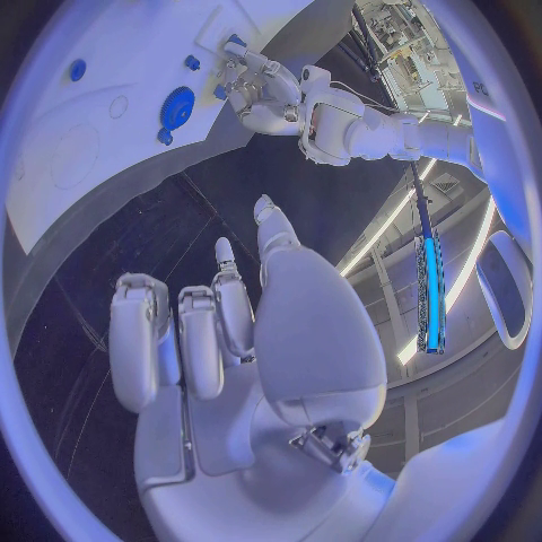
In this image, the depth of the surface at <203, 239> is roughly thirty-three inches.
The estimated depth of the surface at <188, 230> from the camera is thirty inches.
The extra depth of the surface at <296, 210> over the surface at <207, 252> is ten inches.
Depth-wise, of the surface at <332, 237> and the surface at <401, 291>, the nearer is the surface at <332, 237>.
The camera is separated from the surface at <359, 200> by forty-five inches.
